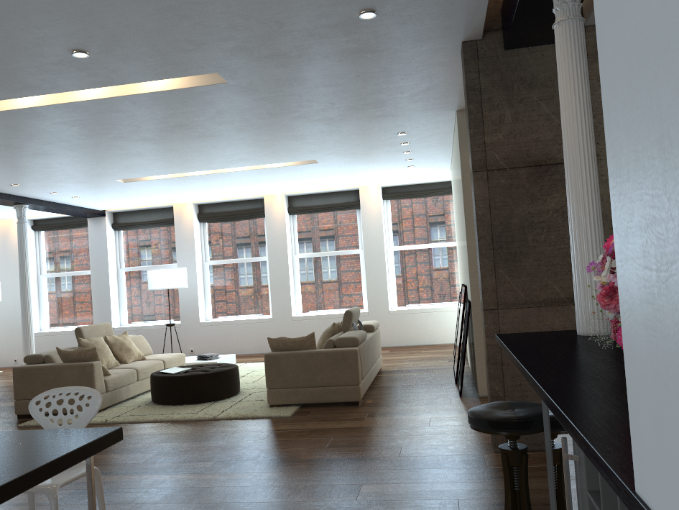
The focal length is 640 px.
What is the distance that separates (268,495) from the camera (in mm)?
3995

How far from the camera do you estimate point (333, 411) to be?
6379 mm

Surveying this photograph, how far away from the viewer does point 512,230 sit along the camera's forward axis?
15.1 feet

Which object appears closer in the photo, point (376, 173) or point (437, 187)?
point (376, 173)

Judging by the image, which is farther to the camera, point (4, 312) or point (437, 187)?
point (4, 312)

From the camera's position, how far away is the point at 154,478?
14.8 feet

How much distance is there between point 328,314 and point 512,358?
30.2 ft

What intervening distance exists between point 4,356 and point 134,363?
6126mm

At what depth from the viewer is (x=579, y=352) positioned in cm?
272

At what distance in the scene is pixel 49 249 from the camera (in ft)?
43.6

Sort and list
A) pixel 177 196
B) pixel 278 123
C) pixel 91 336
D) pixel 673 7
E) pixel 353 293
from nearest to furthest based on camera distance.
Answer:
pixel 673 7
pixel 278 123
pixel 91 336
pixel 177 196
pixel 353 293

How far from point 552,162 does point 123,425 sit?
479cm

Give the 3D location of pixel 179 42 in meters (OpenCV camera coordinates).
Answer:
(-1.09, -1.44, 4.33)

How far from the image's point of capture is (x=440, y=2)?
3.99 meters

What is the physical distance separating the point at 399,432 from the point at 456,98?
321 centimetres

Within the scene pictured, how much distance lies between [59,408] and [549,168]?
3.53m

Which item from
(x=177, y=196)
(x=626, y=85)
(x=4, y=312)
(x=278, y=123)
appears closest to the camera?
(x=626, y=85)

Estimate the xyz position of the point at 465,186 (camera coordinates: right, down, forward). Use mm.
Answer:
(1324, -715, 6681)

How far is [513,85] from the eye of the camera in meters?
4.63

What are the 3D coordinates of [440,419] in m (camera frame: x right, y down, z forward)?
(0.91, 1.48, 5.72)

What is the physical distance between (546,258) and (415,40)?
5.99 feet

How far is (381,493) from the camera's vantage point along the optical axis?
12.7 ft
